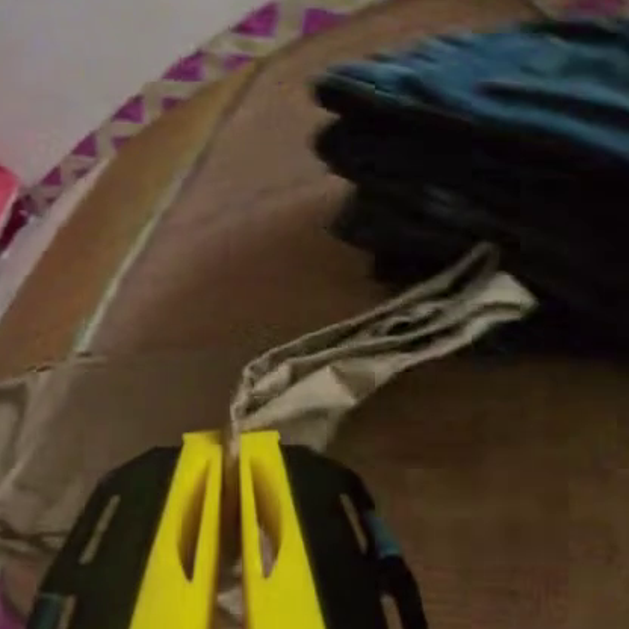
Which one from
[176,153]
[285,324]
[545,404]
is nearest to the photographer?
[545,404]

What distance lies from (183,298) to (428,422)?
494 mm

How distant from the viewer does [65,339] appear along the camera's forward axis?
0.907m

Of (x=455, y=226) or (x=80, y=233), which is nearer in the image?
(x=455, y=226)

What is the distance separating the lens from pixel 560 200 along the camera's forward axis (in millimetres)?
299

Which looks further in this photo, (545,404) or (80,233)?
(80,233)

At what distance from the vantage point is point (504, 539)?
0.277m

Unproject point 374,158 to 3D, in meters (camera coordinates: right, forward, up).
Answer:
(0.056, 0.387, 0.142)

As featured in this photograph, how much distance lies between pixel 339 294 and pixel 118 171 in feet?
5.214

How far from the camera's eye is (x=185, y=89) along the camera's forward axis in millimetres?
1859

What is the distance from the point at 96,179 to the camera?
1.953m

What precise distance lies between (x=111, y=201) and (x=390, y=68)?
53.78 inches

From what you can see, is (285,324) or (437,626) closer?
(437,626)

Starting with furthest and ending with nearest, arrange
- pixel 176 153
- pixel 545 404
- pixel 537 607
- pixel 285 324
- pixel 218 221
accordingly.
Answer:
pixel 176 153 → pixel 218 221 → pixel 285 324 → pixel 545 404 → pixel 537 607

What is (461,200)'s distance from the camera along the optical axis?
350mm

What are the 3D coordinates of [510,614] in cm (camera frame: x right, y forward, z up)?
(15.0, 23.9, -19.6)

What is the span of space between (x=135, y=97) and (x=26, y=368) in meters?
1.542

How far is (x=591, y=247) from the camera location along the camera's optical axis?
29.5 centimetres

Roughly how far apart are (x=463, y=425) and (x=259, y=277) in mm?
385

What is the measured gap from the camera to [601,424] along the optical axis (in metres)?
0.299

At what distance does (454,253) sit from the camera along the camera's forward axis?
37.9cm

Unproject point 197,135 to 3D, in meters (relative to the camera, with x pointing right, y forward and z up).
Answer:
(-0.354, 1.351, 0.600)

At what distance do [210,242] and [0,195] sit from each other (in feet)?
7.995
